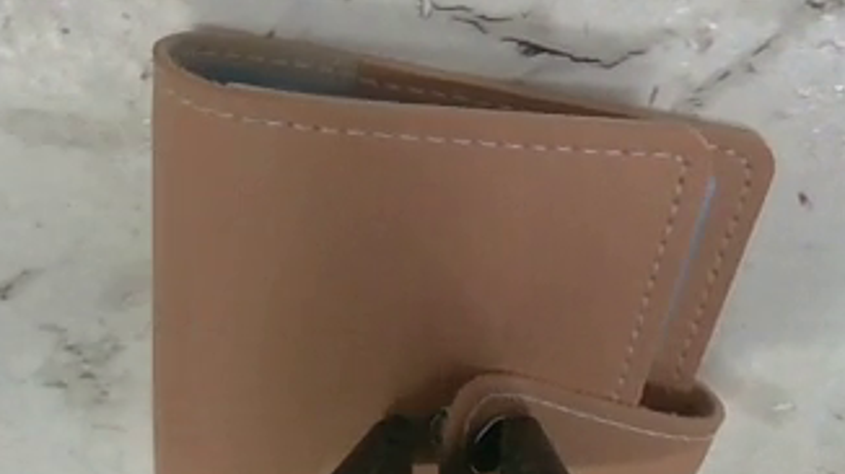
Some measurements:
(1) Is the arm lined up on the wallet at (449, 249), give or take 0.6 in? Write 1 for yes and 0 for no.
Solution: 0
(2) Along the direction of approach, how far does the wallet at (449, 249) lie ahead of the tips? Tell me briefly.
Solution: About 0.4 in, forward only.
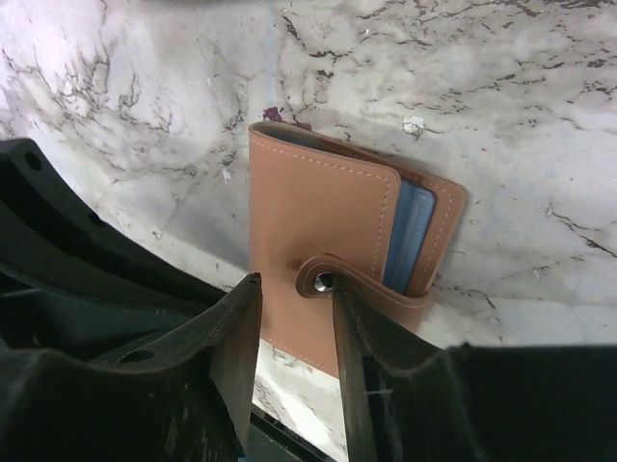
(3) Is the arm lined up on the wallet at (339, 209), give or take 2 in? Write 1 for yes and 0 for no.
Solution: 1
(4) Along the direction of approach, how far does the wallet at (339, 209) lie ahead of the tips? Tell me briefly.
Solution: About 0.4 in, forward only.
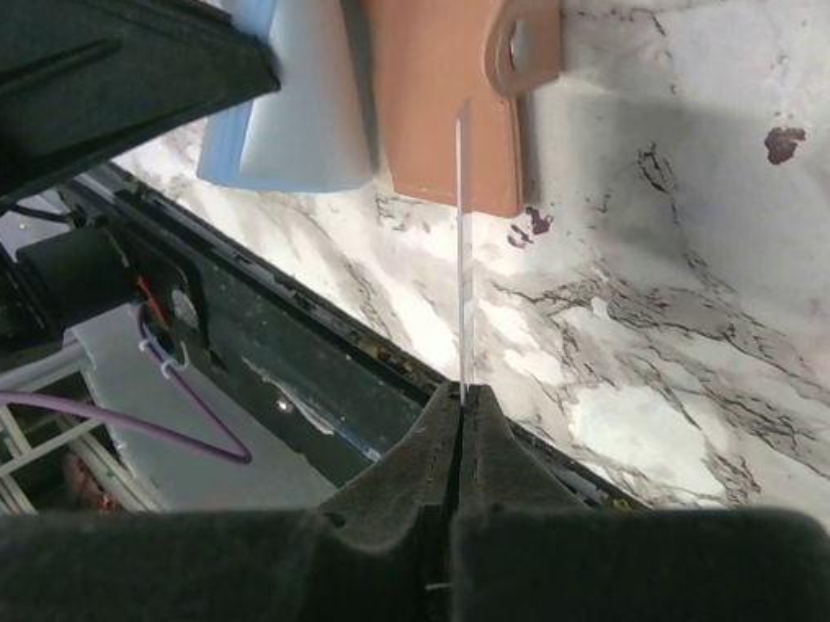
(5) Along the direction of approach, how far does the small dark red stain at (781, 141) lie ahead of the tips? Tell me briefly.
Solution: About 1.7 in, forward only.
